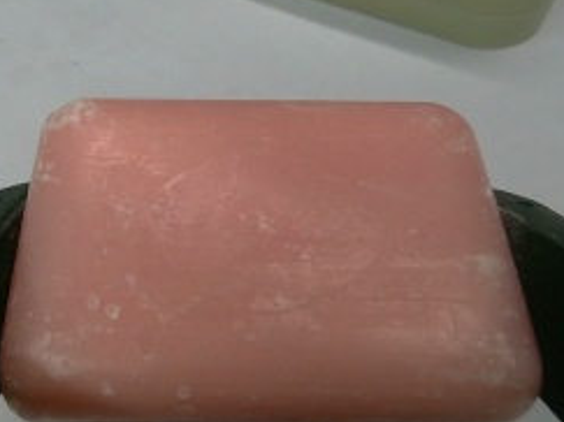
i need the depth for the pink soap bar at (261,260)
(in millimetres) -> It's roughly 72mm from the lens.
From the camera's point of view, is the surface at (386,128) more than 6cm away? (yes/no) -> yes
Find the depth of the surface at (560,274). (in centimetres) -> The camera is 7.8cm from the surface at (560,274).
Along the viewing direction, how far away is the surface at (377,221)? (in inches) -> Its depth is about 3.0in.
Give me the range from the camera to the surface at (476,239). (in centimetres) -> Roughly 7.8cm.
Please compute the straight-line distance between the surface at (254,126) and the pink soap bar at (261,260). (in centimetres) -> Best guess: 2.3cm.
